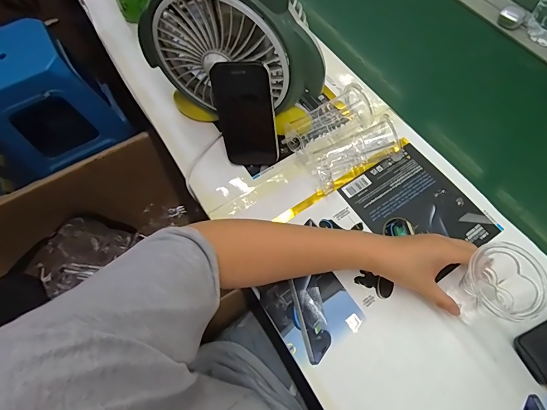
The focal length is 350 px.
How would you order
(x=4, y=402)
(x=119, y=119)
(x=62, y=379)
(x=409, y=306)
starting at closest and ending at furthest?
(x=4, y=402)
(x=62, y=379)
(x=409, y=306)
(x=119, y=119)

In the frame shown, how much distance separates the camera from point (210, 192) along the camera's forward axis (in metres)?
0.535

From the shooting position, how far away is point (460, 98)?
852mm

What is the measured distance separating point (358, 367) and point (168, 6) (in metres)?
0.480

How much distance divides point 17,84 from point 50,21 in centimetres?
43.0

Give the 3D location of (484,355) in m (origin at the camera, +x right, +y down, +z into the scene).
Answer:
(0.245, 0.175, 0.381)

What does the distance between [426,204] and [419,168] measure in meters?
0.061

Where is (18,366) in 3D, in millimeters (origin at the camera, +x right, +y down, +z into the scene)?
(-129, 83, 200)

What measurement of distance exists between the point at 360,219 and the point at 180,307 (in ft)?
0.890

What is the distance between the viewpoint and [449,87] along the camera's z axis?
856mm

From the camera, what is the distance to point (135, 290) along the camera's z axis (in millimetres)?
289

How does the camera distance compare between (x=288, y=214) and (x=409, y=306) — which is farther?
(x=288, y=214)

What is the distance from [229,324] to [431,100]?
0.756m

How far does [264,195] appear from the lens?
520mm

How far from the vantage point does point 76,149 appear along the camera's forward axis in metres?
1.397

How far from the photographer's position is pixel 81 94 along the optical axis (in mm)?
1264

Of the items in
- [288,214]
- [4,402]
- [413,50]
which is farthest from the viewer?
[413,50]

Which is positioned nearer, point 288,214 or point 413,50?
point 288,214

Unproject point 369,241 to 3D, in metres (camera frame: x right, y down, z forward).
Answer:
(0.112, 0.043, 0.398)

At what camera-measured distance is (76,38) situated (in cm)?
145.0

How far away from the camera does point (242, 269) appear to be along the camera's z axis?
414 millimetres

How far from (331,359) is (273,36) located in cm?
39.2

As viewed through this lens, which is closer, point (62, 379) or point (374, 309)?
point (62, 379)
